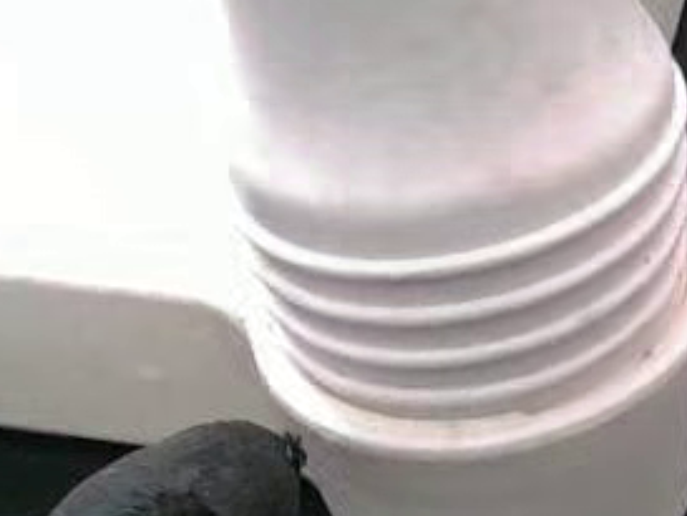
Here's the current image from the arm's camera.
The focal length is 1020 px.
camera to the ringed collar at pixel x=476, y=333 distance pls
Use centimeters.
9.4 cm
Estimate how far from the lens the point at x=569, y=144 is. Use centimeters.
8.8 cm
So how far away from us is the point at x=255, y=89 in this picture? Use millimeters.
94 mm
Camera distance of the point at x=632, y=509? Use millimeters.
117 mm
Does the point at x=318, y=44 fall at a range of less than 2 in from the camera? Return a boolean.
False
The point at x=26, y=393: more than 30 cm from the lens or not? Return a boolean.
False
